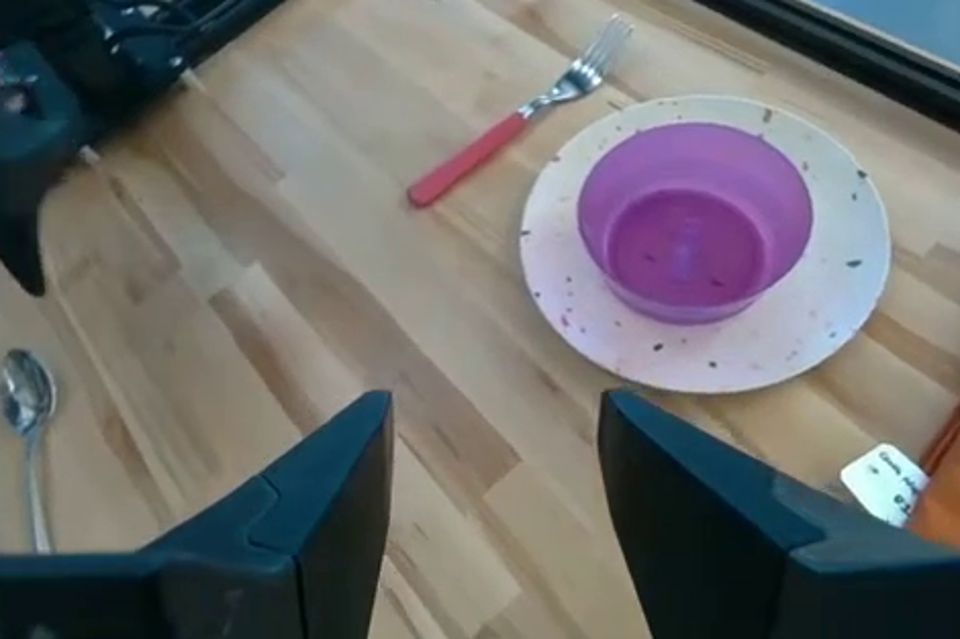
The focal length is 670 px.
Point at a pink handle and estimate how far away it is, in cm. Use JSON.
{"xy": [454, 170], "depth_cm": 48.2}
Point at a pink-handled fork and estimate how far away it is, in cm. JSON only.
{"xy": [585, 76], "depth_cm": 50.0}
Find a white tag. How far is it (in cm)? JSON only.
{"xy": [885, 478], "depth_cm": 31.4}
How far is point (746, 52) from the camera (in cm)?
47.6
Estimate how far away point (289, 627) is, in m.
0.056
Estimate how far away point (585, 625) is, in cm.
32.3
